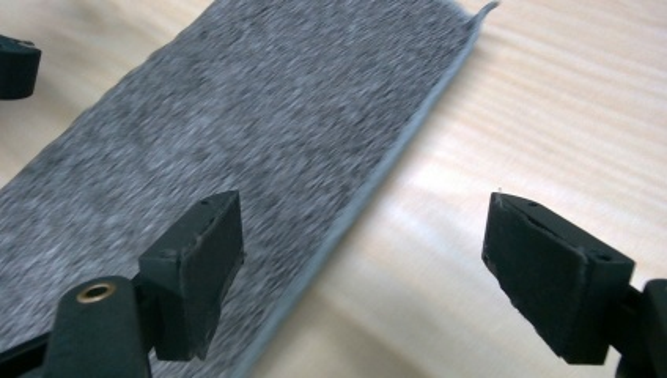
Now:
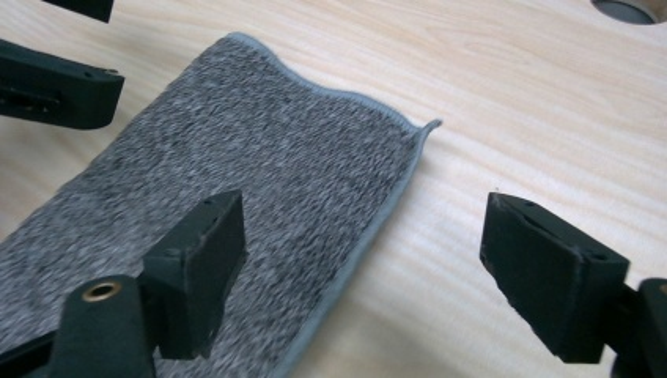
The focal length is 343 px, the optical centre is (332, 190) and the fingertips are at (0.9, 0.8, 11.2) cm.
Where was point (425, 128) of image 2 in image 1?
[483, 9]
